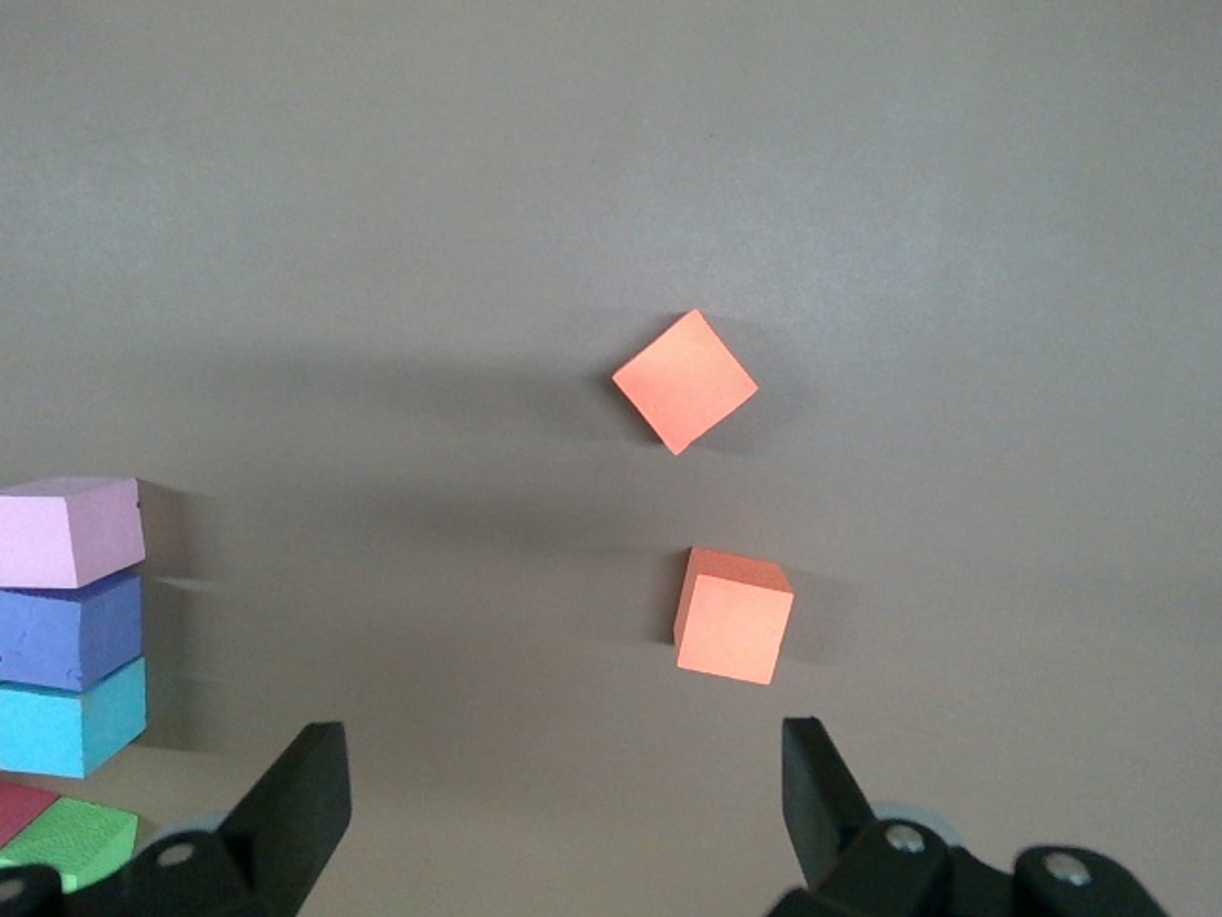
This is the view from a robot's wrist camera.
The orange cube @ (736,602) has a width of 6.4 centimeters.
